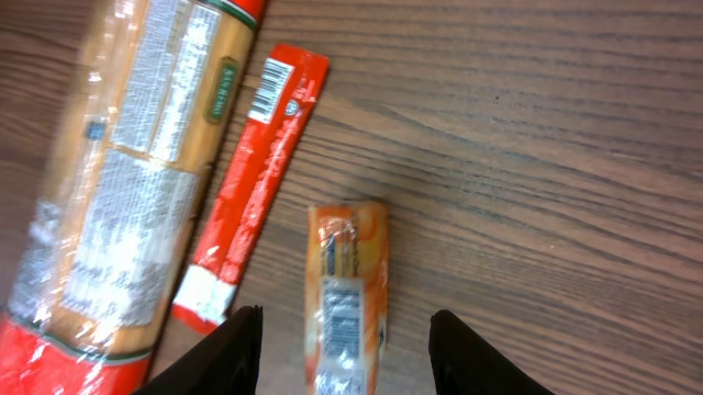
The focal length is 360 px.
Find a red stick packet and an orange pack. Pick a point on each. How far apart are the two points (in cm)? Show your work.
Red stick packet: at (293, 72), depth ~ 17.8 cm
Orange pack: at (347, 236), depth ~ 12.7 cm
Offset in the image plane ~ 8.1 cm
Depth offset = 17.8 - 12.7 = 5.1 cm
Total distance = sqrt(offset in the image plane**2 + depth offset**2) = sqrt(8.1**2 + 5.1**2) = 9.6 cm
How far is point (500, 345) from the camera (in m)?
0.167
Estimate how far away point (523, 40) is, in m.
0.169
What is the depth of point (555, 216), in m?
0.164
